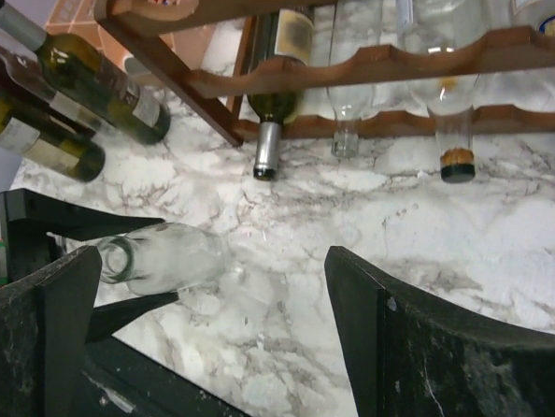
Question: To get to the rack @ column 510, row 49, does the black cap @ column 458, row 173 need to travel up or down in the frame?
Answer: up

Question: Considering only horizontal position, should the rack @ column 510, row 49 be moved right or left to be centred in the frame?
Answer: left

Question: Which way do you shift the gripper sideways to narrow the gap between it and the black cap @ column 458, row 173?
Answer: right

